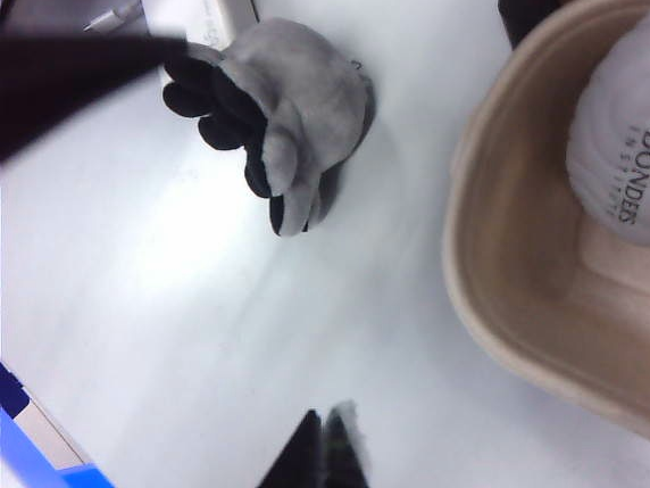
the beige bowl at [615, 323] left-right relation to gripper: right
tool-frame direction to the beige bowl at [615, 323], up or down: down
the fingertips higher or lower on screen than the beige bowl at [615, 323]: lower
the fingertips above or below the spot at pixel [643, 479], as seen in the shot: above
